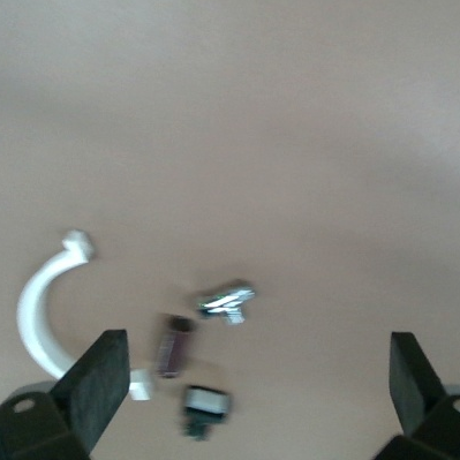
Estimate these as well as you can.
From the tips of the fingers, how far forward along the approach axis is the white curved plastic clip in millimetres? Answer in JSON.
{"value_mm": 293}
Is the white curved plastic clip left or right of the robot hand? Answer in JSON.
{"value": "left"}
